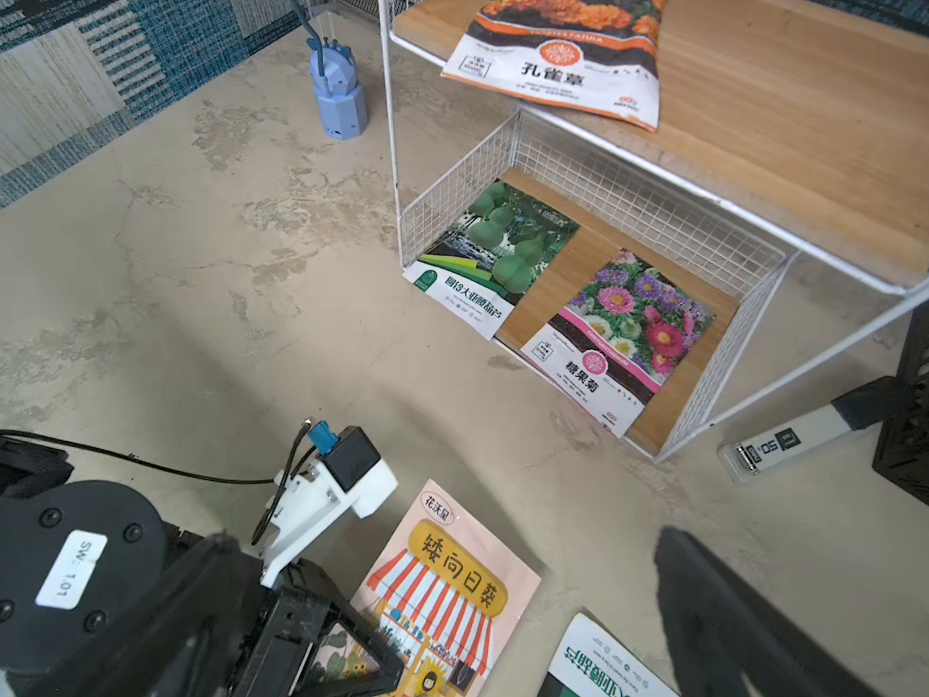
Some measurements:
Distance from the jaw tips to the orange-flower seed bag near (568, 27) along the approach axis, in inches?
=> Around 9.7 inches
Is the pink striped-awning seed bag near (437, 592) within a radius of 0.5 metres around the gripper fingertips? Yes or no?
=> Yes
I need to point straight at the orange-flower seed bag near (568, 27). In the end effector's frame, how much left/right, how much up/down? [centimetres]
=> Right by 7.0 centimetres / up by 11.0 centimetres
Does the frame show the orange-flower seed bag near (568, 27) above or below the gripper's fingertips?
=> Above
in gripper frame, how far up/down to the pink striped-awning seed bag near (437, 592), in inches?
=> Down by 9.0 inches
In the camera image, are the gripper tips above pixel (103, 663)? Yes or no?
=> Yes
